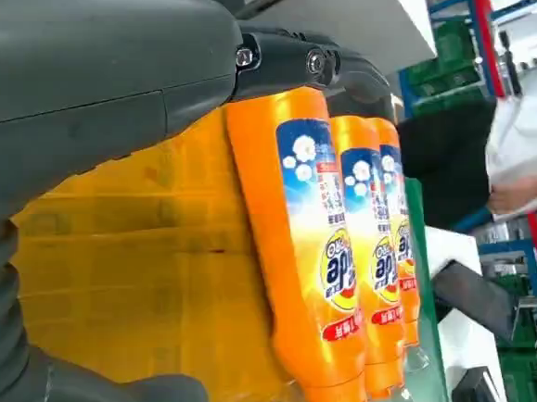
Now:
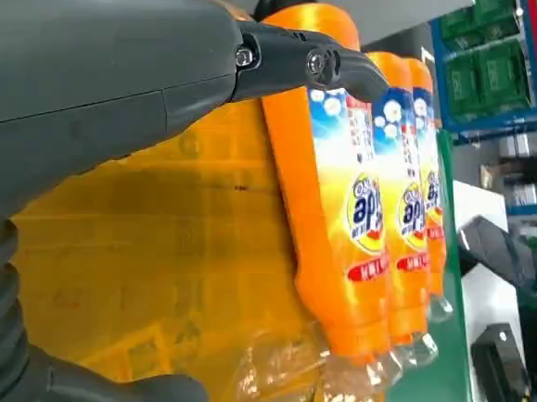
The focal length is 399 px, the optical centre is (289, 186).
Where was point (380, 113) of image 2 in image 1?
[350, 173]
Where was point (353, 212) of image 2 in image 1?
[327, 272]
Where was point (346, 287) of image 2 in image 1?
[322, 347]
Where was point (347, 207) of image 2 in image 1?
[320, 268]
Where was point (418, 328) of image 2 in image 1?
[396, 382]
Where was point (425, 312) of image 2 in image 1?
[401, 365]
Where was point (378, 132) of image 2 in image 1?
[349, 191]
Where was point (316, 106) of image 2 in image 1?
[289, 172]
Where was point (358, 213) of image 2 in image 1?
[331, 273]
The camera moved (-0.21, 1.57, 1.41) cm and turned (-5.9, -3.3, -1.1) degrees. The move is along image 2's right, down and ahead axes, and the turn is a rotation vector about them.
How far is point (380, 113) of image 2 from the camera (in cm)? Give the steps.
Match in image 1: (350, 173)
Lens distortion: small
With the camera's turn undone = (350, 173) rotated by (5.9, 3.3, 1.1) degrees = (375, 133)
Shift in y = 133 − 113 = 20 px
Pixels from centre = 133 − 186 = -53 px
Depth = (focal length × move down − pixels from centre × move ahead) / shift = (399 × 1.57 − (-53) × 1.41) / 20 = (626.43 − (-74.73)) / 20 = 701.16 / 20 = 35.1 cm
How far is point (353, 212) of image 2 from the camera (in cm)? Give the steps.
Match in image 1: (327, 272)
Lens distortion: small
With the camera's turn undone = (327, 272) rotated by (5.9, 3.3, 1.1) degrees = (348, 231)
Shift in y = 231 − 212 = 19 px
Pixels from centre = 231 − 186 = 45 px
Depth = (focal length × move down − pixels from centre × move ahead) / shift = (399 × 1.57 − 45 × 1.41) / 19 = (626.43 − 63.45) / 19 = 562.98 / 19 = 29.6 cm
